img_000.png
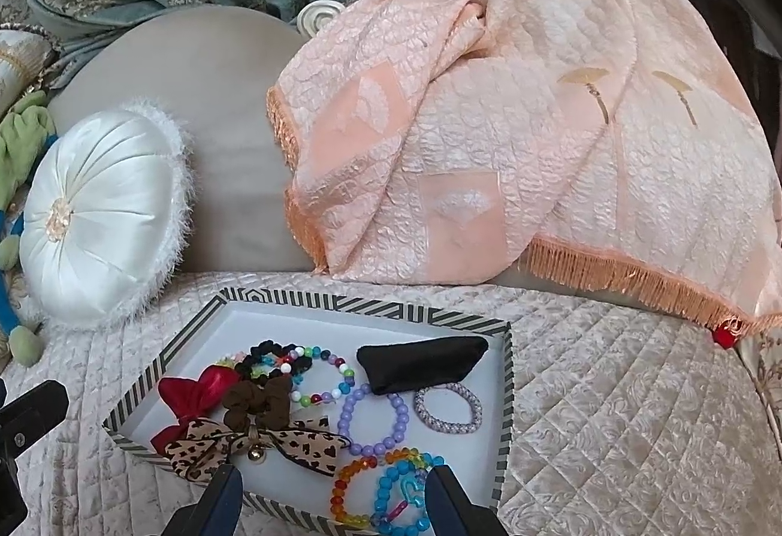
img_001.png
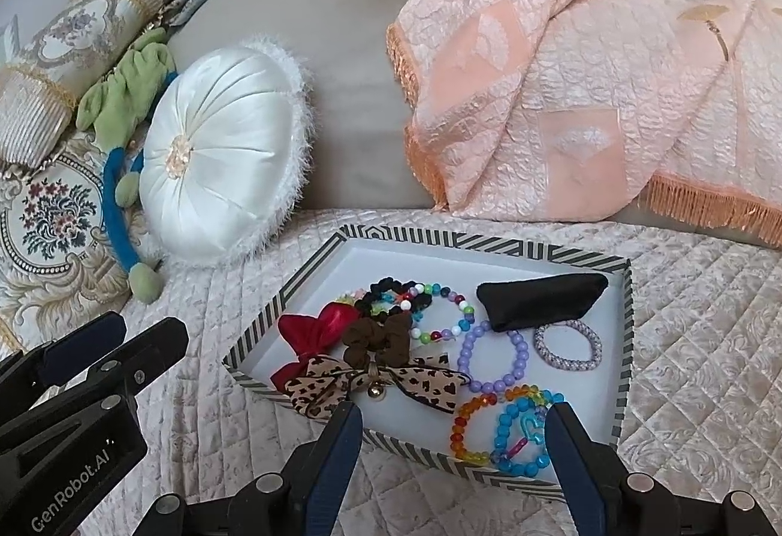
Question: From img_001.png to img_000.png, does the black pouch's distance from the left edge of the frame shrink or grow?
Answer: shrink

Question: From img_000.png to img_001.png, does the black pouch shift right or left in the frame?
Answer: right

